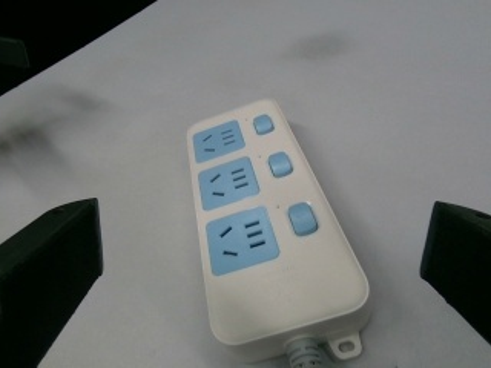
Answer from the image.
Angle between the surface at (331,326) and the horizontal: 84°
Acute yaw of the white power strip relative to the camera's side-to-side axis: 78°
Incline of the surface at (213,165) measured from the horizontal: 0°
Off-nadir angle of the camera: 45°
